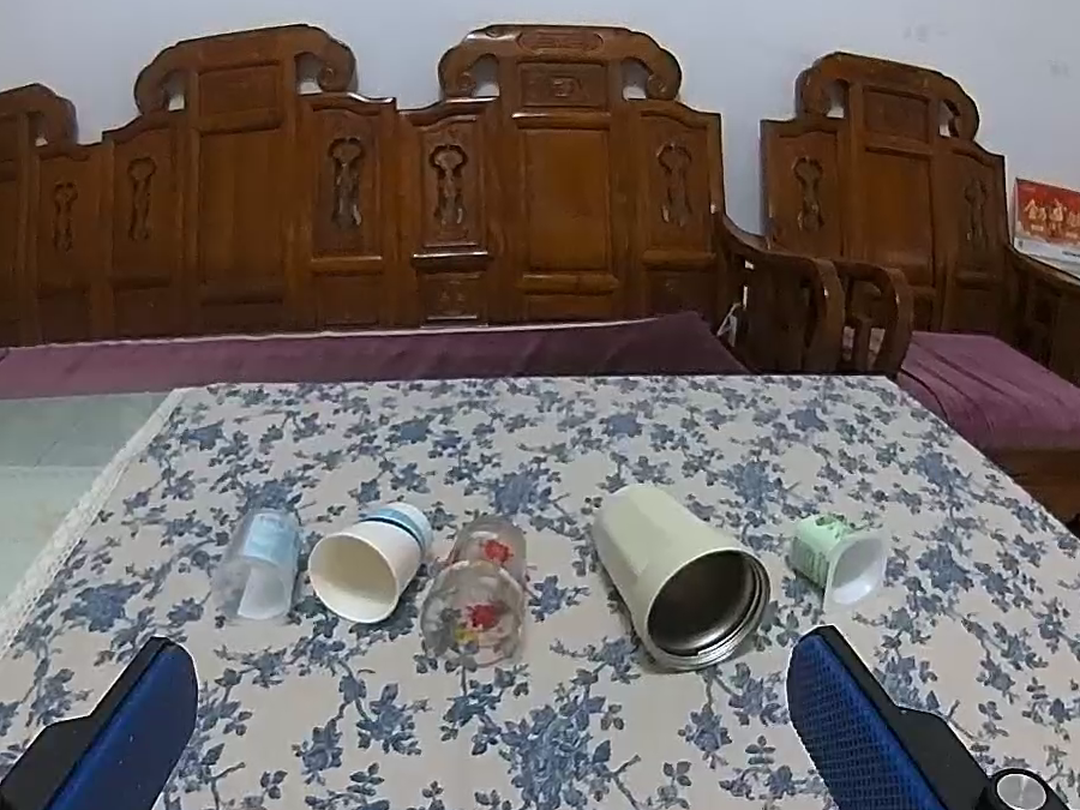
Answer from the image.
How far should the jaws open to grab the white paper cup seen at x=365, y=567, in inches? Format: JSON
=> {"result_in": 2.5}
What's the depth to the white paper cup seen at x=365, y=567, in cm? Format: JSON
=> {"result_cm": 50.4}
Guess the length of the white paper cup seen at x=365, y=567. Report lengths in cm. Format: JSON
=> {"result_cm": 9.4}
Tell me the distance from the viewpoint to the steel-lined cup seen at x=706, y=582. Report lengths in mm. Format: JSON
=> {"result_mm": 499}
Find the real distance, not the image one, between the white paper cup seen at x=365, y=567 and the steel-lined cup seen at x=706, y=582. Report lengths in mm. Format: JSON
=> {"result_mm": 240}
